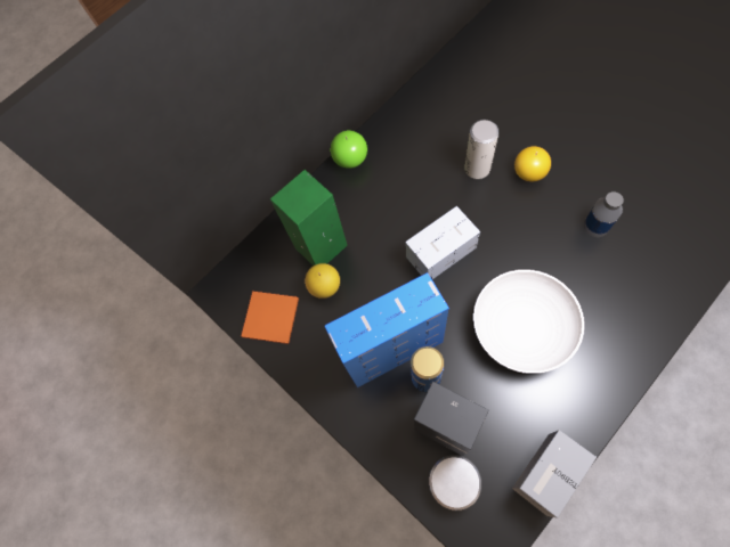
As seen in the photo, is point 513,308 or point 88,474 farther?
point 88,474

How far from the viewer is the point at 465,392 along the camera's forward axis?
0.977 meters

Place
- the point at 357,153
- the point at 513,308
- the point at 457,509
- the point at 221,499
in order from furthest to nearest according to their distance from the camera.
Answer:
1. the point at 221,499
2. the point at 357,153
3. the point at 513,308
4. the point at 457,509

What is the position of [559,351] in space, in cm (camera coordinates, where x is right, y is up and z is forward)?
(34.7, -13.9, 96.9)

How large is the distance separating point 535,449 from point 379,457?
26.9 centimetres

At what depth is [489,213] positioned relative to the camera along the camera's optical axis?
3.618 ft

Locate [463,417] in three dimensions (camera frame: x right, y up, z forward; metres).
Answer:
(0.147, -0.215, 0.809)

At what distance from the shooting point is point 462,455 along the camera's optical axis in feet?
3.039

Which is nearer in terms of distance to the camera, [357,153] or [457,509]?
[457,509]

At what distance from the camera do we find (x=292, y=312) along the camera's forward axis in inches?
41.56

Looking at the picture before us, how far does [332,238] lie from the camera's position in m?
1.032

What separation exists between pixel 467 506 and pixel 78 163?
83.6 centimetres

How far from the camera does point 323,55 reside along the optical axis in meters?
1.171

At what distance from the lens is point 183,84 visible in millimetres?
932

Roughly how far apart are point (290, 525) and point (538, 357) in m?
0.956

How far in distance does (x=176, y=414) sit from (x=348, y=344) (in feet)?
3.582

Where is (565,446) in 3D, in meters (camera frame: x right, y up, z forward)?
(0.316, -0.273, 0.857)

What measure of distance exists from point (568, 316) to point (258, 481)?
1.058 metres

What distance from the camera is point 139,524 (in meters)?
1.579

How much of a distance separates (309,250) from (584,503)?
1098 mm

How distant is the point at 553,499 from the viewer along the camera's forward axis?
831mm

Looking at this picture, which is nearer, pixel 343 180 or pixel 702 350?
pixel 343 180

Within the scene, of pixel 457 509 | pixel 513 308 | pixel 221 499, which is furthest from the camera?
pixel 221 499
